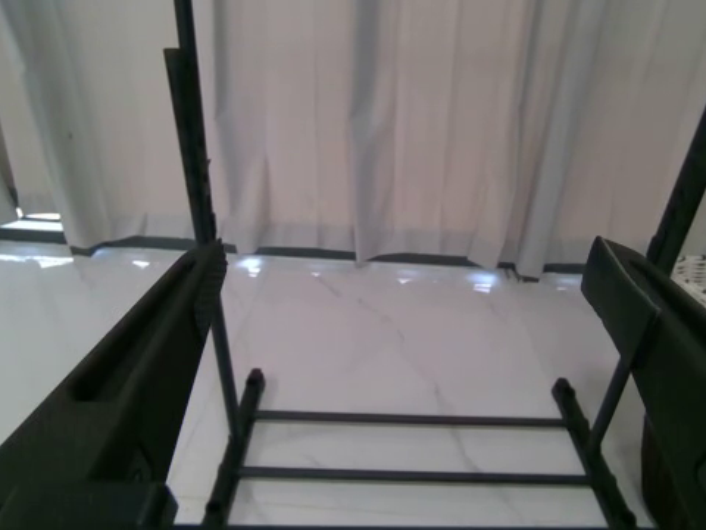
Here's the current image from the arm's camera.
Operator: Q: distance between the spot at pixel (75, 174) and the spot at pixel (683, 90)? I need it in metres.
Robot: Roughly 1.86 m in a straight line.
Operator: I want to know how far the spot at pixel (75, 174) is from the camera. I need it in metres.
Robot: Close to 1.51 m.
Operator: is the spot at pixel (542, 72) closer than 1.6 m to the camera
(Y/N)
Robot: Y.
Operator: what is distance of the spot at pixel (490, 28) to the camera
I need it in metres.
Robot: The camera is 1.30 m from the spot at pixel (490, 28).
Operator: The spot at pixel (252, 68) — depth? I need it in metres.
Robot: About 1.39 m.
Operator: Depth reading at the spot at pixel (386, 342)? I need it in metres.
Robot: Maybe 1.26 m.
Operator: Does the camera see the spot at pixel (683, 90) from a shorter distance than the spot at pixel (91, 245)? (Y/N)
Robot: Y.
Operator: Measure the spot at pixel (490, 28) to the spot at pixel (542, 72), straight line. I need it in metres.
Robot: Roughly 0.19 m.
